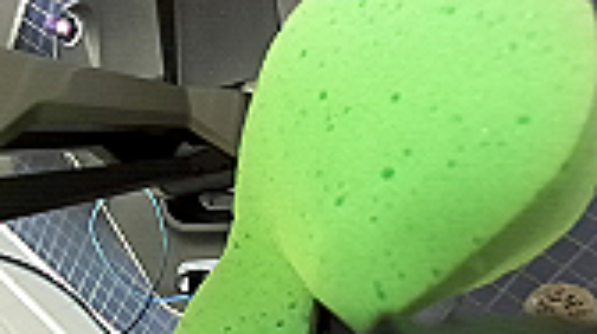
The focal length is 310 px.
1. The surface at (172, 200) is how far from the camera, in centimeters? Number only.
44.6
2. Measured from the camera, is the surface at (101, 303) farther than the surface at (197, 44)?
yes
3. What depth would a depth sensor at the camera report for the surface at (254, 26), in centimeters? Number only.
45.1
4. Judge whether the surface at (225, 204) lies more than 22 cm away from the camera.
yes
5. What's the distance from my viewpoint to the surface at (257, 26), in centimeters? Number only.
44.9
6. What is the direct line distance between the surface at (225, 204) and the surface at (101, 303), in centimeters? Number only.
77.7
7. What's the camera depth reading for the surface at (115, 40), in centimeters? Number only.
49.6
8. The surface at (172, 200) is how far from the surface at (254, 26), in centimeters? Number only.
27.9
